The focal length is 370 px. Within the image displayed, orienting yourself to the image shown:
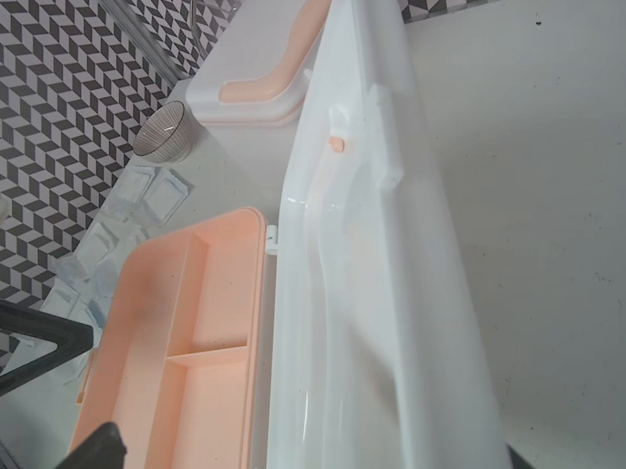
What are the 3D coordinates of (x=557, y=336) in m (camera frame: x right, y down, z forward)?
(0.167, 0.066, 0.285)

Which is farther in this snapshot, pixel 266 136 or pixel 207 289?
pixel 266 136

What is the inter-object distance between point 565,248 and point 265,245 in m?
0.231

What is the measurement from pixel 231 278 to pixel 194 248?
47 millimetres

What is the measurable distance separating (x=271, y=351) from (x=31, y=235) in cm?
61.2

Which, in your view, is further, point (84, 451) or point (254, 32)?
point (254, 32)

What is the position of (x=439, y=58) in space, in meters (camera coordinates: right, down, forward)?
(0.151, -0.203, 0.475)

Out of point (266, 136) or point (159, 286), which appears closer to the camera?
point (159, 286)

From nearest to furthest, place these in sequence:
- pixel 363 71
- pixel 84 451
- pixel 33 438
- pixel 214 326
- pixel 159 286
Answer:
pixel 84 451
pixel 363 71
pixel 214 326
pixel 159 286
pixel 33 438

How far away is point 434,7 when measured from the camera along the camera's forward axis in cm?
52.6

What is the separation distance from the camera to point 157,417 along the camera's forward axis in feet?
0.782

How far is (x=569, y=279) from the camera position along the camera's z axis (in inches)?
11.84

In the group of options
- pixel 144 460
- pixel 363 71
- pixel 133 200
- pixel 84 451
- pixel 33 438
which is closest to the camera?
pixel 84 451

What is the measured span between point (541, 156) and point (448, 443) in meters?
0.357

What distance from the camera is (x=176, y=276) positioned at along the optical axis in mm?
316

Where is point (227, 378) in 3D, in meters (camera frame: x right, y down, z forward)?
(-0.061, 0.096, 0.254)

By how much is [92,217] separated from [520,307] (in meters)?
0.719

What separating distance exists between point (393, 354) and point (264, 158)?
34.9 cm

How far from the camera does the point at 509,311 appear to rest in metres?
0.304

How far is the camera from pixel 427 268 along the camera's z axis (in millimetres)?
83

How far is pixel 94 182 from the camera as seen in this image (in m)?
0.685

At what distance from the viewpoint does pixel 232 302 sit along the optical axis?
281mm

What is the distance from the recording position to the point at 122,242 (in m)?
0.546
